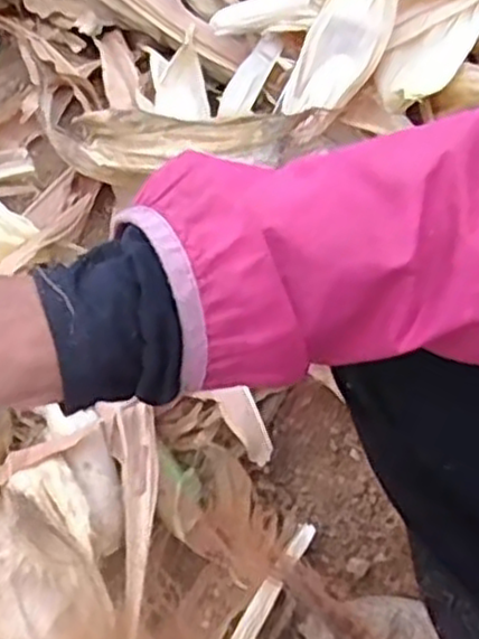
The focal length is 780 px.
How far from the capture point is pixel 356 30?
737 millimetres

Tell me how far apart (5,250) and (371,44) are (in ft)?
1.355

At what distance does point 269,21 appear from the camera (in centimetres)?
81.2

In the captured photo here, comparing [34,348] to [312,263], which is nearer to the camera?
[34,348]

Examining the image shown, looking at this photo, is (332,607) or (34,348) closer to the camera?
(34,348)

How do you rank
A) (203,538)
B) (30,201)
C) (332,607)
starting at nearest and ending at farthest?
(332,607)
(203,538)
(30,201)

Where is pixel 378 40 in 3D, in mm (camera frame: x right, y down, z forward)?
(136, -272, 735)

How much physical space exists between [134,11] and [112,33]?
0.065m

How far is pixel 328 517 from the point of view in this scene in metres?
0.706

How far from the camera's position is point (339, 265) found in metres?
0.298

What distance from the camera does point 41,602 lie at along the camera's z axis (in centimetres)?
66.6

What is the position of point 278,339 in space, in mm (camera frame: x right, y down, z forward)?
(15, 7, 305)

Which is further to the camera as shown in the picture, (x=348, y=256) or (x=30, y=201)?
(x=30, y=201)

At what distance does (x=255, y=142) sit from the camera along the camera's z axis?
2.519ft

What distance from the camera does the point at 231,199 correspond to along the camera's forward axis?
0.966 feet

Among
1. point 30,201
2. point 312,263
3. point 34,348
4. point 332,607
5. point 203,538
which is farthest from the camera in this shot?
point 30,201

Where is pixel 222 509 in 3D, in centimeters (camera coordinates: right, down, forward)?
(-1.5, 15.9, 70.6)

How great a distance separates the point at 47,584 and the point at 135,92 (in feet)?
1.659

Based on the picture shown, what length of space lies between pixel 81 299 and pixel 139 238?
3.3 cm

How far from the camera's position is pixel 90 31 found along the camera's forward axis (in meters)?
0.962

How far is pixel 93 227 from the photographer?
0.836 meters

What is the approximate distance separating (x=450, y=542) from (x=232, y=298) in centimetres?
26.5

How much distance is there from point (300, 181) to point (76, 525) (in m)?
0.418
